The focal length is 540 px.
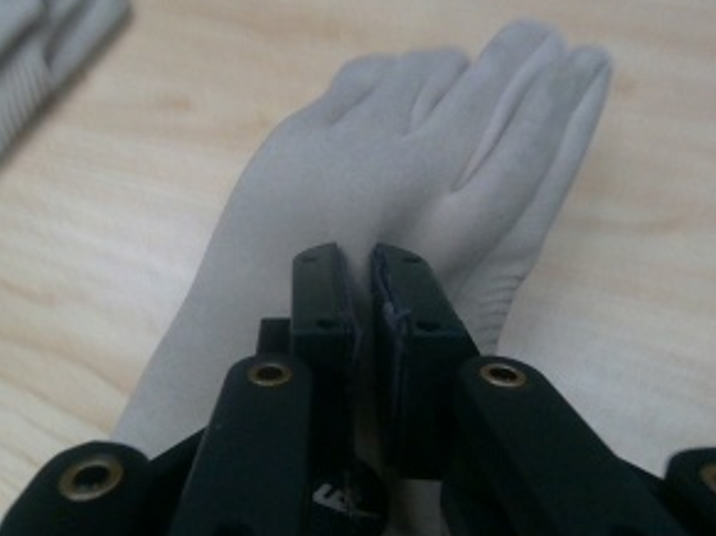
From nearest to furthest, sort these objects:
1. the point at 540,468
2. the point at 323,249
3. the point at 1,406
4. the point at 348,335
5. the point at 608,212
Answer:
the point at 540,468 → the point at 348,335 → the point at 323,249 → the point at 1,406 → the point at 608,212

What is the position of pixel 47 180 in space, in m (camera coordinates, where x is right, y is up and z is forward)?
(-0.117, 0.033, 0.190)

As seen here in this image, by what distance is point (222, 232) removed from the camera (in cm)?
15.6

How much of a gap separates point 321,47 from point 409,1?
50 millimetres

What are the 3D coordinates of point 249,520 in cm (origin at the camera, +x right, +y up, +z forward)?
(-1.0, -2.3, 4.8)

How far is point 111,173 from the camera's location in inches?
7.57

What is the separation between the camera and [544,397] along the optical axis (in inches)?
2.73

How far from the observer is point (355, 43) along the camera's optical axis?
23.2 centimetres

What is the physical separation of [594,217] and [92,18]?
220 millimetres

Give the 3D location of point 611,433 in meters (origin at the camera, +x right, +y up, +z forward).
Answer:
(0.068, -0.045, 0.152)

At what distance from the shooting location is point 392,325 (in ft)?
0.28

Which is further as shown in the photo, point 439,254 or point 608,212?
point 608,212

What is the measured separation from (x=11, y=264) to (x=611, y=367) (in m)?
0.19

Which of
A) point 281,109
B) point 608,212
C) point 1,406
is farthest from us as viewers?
point 281,109

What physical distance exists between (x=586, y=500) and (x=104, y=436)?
0.13 m

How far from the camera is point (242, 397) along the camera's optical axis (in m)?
0.07

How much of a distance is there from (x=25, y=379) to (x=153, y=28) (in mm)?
166

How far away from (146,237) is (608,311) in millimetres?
151

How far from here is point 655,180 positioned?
0.20 m

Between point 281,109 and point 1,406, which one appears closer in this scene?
point 1,406

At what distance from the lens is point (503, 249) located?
13.9cm

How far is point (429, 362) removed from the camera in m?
0.08
